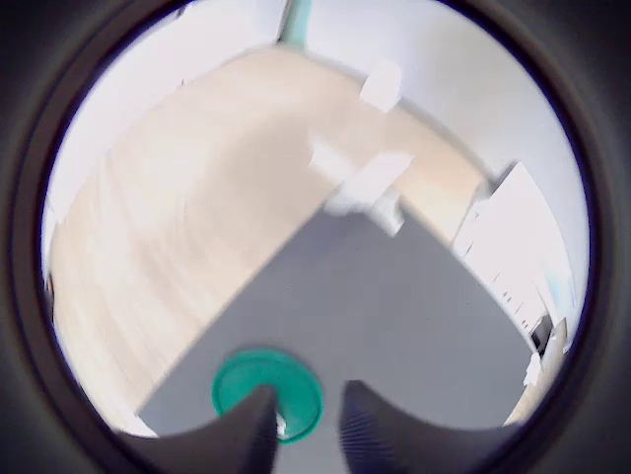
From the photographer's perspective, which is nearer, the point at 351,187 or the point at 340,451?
the point at 340,451

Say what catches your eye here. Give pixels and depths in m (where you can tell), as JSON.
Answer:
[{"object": "white terminal", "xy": [282, 430]}, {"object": "green lid", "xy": [254, 371], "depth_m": 0.185}]

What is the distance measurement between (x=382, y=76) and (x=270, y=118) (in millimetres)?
148

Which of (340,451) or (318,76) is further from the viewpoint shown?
(318,76)

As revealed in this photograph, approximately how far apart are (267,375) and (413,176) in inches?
9.16

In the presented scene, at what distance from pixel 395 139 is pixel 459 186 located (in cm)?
9.1

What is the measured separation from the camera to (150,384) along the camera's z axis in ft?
0.532

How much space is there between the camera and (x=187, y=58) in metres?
0.259

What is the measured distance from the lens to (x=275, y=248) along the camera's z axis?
225mm

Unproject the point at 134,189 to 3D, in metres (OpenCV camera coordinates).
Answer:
(-0.207, -0.063, 0.233)

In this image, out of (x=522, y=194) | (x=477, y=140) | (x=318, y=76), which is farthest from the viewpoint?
(x=318, y=76)

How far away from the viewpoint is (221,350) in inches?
7.49

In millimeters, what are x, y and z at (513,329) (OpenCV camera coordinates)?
(228, 99, 216)

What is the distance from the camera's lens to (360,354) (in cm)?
20.1

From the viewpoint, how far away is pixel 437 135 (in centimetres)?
29.8

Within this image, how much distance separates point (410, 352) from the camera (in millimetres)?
204

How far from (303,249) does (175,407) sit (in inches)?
7.66

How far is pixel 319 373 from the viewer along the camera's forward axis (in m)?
0.192
